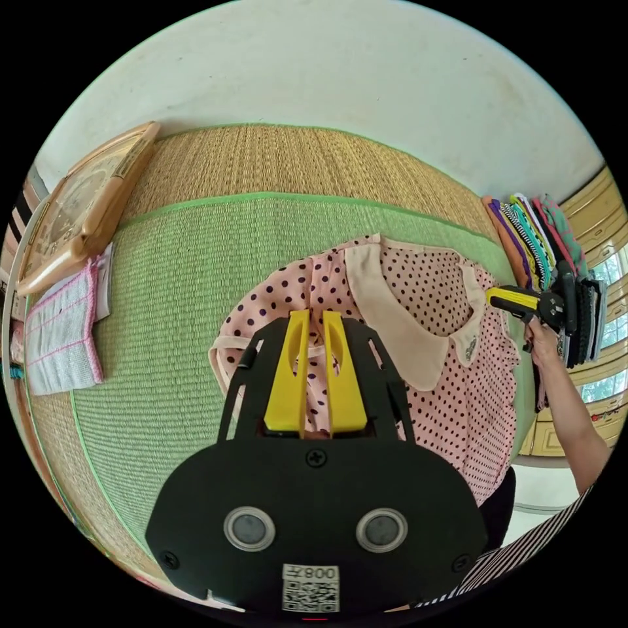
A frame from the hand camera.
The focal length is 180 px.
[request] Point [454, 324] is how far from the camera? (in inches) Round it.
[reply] The depth is 12 in.
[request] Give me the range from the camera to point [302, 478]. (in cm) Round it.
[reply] It's about 4 cm away.
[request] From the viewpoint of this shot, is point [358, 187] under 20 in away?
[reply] Yes.
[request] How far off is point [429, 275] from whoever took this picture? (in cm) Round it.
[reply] Its depth is about 31 cm.
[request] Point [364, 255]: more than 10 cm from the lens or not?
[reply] Yes.
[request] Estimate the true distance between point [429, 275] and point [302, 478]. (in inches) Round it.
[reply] The distance is about 14 in.
